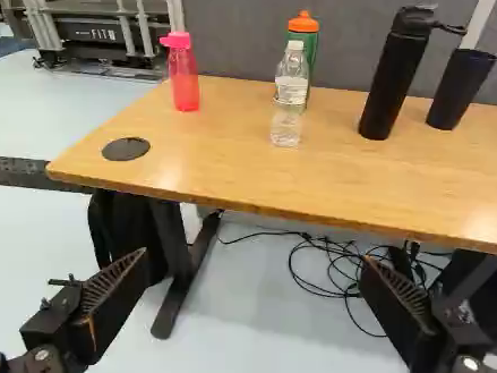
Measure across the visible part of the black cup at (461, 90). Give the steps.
True size ~ 7.9 cm
Endpoints: (441, 80), (474, 96)
Size in the image = sqrt((474 - 441)**2 + (96 - 80)**2) = 37 px
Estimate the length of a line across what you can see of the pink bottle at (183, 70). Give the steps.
True size ~ 6.9 cm
Endpoints: (169, 74), (196, 68)
Size in the image = sqrt((196 - 169)**2 + (74 - 68)**2) = 28 px
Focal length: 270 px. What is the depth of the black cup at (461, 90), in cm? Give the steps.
Distance = focal length * true size / size in the image = 270 * 7.9 / 37 = 57.6 cm
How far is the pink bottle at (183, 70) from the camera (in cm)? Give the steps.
Distance = focal length * true size / size in the image = 270 * 6.9 / 28 = 66.5 cm
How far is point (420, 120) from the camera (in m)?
0.711
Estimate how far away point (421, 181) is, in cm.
51.1
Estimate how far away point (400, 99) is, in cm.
56.7
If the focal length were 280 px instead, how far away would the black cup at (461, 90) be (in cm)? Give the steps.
Distance = focal length * true size / size in the image = 280 * 7.9 / 37 = 59.8 cm
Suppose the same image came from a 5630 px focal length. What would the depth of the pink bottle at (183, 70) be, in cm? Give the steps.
Distance = focal length * true size / size in the image = 5630 * 6.9 / 28 = 1387.4 cm
